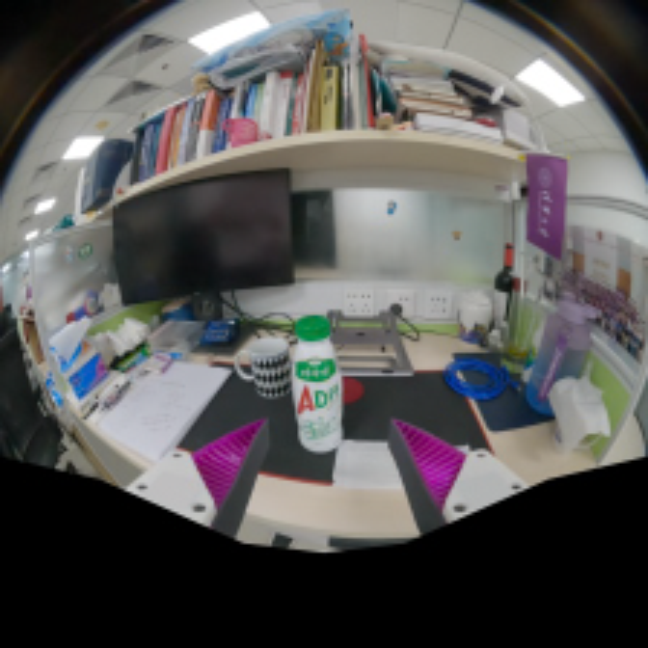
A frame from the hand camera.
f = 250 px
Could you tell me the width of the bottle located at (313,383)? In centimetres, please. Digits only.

5.7

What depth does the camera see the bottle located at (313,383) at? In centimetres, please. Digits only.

29.4

